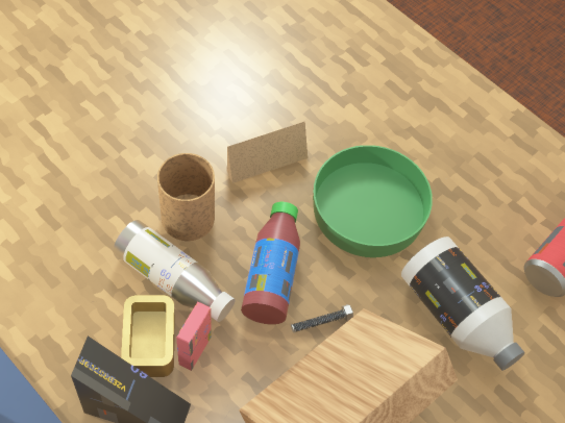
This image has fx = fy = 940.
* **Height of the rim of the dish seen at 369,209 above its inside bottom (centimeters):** 3 centimetres
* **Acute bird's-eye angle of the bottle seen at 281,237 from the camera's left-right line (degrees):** 80 deg
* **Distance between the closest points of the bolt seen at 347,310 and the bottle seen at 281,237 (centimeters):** 1 centimetre
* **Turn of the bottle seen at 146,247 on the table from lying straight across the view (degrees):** 37 deg
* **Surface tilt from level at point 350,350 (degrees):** 37 deg
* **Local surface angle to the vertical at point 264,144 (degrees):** 19 deg
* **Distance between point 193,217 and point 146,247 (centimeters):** 6 centimetres
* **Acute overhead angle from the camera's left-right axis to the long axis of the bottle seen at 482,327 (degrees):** 56 deg
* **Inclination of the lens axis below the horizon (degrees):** 59 deg
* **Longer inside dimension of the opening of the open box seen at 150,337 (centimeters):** 6 centimetres
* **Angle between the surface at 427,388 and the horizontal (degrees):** 53 deg
